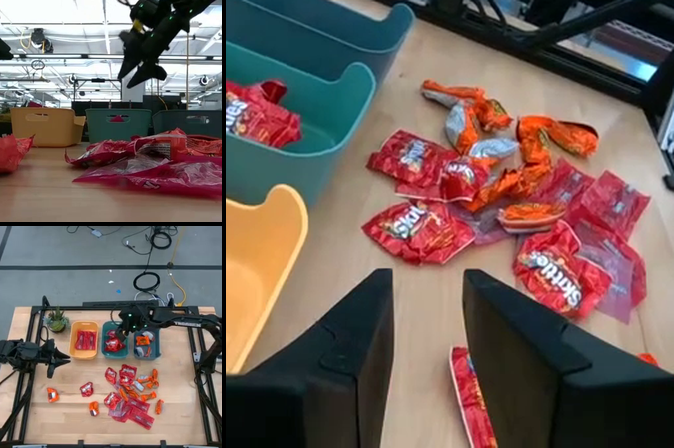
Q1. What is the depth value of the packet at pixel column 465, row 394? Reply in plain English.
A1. Roughly 10.4 inches from the viewpoint.

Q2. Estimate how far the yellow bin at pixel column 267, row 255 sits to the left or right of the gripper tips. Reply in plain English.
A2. 3.6 inches to the left, approximately.

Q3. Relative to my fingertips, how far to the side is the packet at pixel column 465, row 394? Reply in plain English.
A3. Approximately 1.3 inches to the right.

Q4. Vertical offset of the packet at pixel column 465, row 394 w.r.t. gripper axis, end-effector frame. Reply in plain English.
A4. Go 5.5 inches down.

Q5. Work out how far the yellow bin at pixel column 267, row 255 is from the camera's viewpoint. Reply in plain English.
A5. Close to 10.5 inches.

